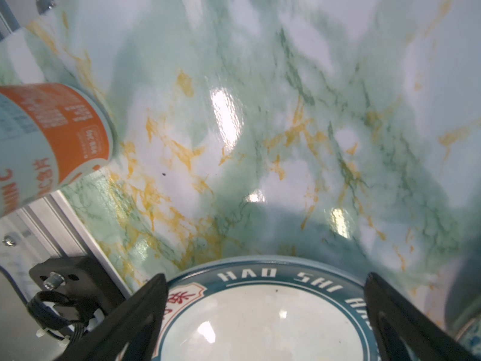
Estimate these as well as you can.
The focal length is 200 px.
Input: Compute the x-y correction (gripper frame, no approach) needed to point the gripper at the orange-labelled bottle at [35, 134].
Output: left 8.5 centimeters and up 6.5 centimeters
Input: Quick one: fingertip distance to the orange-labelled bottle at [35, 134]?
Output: 10.7 centimeters
